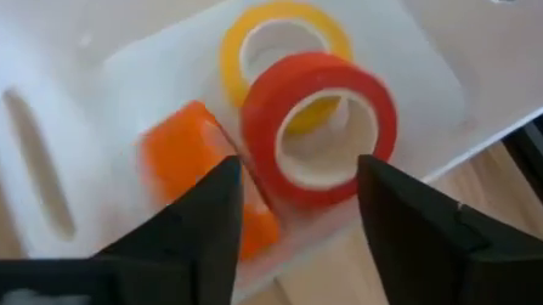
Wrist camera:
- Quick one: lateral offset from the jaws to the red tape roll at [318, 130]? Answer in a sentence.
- Relative to the jaws, the side-to-side position of the red tape roll at [318, 130] is 10 millimetres to the right.
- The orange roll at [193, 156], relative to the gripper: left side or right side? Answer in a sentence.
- From the hand's current position, the orange roll at [193, 156] is to the left.
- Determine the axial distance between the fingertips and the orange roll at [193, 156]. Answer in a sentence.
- Projected onto the approach axis, the distance from the fingertips to the orange roll at [193, 156] comes to 38 millimetres.
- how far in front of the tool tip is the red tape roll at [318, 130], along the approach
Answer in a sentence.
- For the fingertips to be even with the red tape roll at [318, 130], the arm must advance 68 millimetres.
